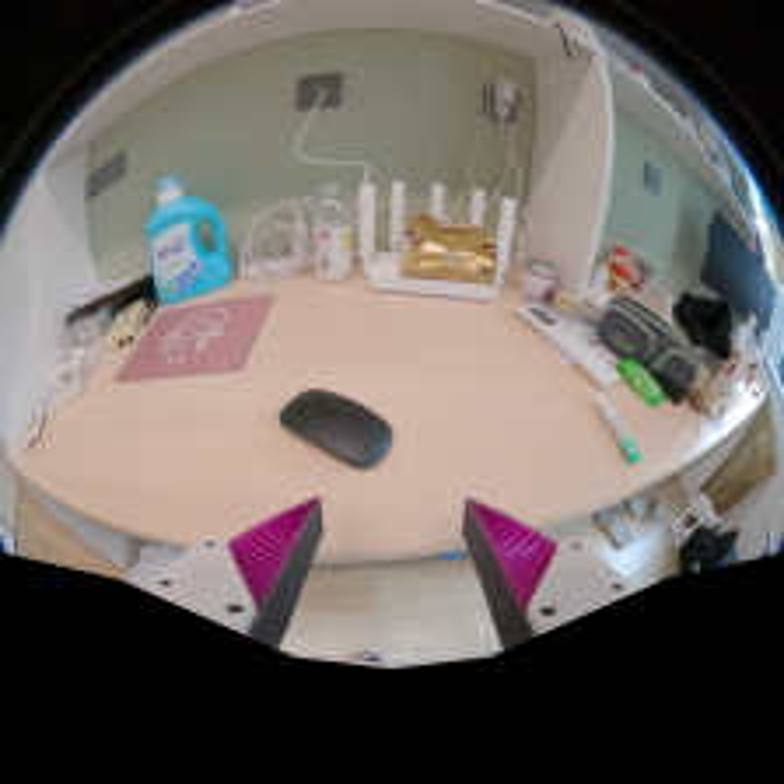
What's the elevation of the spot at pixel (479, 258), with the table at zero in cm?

7.7 cm

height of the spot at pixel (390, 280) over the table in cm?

2.7 cm

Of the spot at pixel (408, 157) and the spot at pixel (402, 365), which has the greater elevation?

the spot at pixel (408, 157)

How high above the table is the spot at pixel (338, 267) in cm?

3.2 cm

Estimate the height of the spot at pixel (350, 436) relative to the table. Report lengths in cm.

1.7 cm

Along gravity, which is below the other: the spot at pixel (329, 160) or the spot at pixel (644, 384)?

the spot at pixel (644, 384)

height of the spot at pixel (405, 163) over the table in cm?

21.9 cm

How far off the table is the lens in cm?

23.3 cm

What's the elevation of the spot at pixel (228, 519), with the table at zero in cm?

0.0 cm

